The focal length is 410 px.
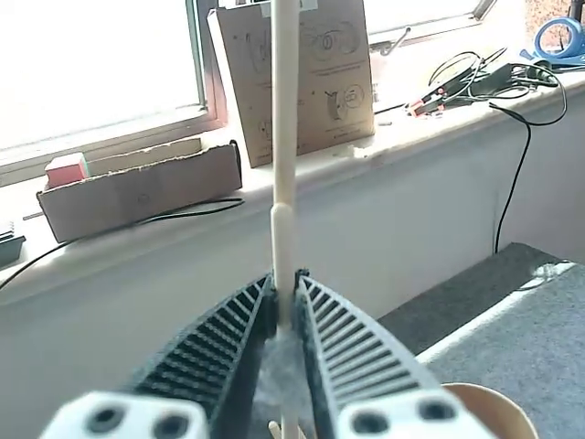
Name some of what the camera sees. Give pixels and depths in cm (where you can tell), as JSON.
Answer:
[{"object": "low cardboard box", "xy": [138, 187], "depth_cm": 38.5}, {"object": "bright window", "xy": [92, 64]}, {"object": "long sill", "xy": [439, 113], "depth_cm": 61.3}, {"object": "brown card sheet", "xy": [311, 82], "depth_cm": 49.9}, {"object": "white wall", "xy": [411, 210], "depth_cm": 60.0}]

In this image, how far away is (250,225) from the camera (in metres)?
0.47

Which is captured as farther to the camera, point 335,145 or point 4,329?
point 335,145

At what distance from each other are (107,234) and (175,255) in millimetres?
75

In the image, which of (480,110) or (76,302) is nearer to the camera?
(76,302)

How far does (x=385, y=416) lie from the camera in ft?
0.24

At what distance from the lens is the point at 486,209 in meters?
0.68

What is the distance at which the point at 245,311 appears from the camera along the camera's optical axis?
0.375ft

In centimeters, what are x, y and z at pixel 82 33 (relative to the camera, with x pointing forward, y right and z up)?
(63.2, -32.1, 28.2)

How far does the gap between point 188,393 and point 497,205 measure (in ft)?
2.34

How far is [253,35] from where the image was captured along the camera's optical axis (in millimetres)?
460

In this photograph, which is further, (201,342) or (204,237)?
(204,237)

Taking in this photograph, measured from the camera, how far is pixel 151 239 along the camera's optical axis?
39.8 centimetres

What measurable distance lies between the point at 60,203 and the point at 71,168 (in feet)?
0.14

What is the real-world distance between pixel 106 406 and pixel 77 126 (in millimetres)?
718

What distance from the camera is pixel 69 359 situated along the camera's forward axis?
16.43 inches

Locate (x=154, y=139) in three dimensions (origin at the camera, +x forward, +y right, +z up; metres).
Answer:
(0.721, -0.240, 0.138)

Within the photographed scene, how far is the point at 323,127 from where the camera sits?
0.52 m
